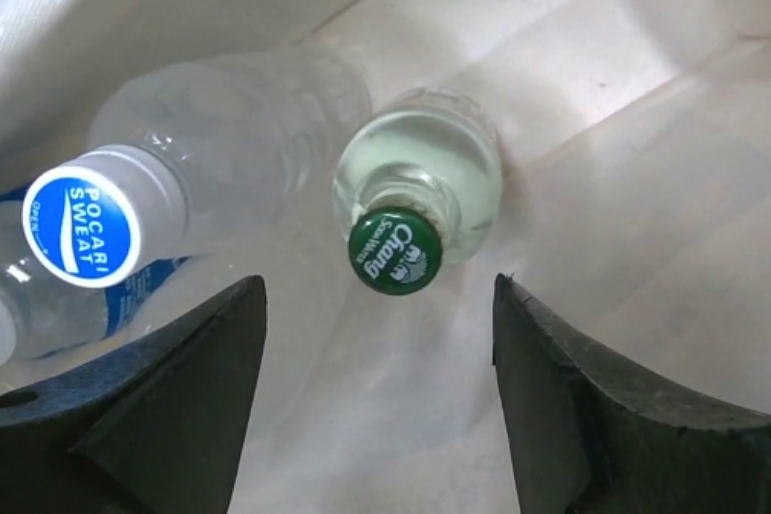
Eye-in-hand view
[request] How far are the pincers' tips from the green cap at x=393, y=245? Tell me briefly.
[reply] Around 2.3 centimeters to the green cap at x=393, y=245.
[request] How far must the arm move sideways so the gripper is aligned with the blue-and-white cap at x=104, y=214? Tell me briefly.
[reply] Maybe 6.1 centimeters to the left.
